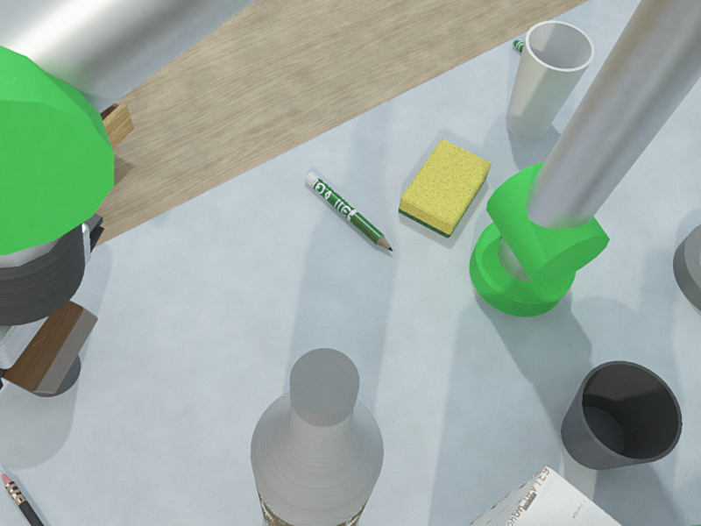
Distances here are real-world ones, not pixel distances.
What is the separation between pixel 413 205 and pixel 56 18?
505 millimetres

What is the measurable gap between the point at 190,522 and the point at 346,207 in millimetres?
317

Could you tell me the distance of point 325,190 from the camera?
696 mm

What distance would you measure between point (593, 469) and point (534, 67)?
37.1cm

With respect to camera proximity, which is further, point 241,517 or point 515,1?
point 515,1

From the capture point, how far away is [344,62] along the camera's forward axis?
1684mm

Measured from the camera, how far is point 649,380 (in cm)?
55.8

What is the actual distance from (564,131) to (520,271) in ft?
0.503

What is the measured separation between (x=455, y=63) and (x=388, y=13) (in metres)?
0.227

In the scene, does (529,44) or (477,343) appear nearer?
(477,343)

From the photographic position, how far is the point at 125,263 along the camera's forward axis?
2.150ft

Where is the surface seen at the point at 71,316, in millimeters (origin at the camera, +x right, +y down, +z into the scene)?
(-154, 30, 385)

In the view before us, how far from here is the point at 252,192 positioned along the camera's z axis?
0.704m

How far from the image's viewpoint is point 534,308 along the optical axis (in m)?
0.636

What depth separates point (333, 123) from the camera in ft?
5.220

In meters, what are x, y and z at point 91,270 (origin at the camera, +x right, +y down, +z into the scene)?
(-0.240, 0.007, 0.649)

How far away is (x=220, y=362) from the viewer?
61.4cm

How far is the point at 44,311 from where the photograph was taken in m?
0.314

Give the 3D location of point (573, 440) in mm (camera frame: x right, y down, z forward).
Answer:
(181, 144, 568)

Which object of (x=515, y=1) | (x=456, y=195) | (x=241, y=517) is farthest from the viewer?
(x=515, y=1)

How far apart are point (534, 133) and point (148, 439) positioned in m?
0.494

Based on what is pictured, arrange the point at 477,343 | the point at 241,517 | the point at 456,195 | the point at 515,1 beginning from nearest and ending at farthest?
the point at 241,517
the point at 477,343
the point at 456,195
the point at 515,1
